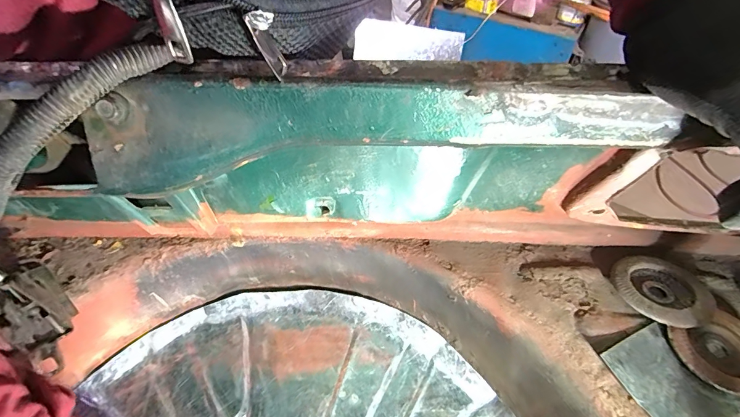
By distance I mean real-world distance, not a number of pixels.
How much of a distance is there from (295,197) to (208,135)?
0.154 m

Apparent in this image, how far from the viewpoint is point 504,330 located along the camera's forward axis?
1.255ft

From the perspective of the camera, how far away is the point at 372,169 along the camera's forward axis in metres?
0.317

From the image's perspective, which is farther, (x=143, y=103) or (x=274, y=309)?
(x=274, y=309)

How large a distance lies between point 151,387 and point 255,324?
0.128 meters

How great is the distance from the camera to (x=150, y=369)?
44.1 centimetres

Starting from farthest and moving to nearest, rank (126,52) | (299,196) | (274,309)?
(274,309) → (299,196) → (126,52)

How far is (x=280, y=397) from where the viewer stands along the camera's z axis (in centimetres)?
42.2

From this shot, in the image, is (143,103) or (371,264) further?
(371,264)

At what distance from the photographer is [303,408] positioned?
412 millimetres

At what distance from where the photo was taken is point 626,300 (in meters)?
0.369

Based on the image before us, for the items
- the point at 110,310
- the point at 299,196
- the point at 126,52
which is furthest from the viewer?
the point at 110,310

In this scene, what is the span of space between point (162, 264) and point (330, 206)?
0.678ft

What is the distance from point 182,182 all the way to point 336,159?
12.9cm

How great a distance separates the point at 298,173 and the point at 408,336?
0.263 metres

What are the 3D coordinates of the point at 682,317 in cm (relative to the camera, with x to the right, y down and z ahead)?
(28.9, 10.1, 34.8)

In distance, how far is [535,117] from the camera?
201 mm

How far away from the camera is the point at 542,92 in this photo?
0.192m

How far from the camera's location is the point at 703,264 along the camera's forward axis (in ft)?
1.371

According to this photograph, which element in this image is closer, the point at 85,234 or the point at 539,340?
the point at 539,340

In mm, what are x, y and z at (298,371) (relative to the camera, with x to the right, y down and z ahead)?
(-85, 192, 442)

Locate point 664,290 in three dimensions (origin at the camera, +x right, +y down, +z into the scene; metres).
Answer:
(0.302, 0.084, 0.385)

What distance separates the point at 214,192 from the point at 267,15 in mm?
212
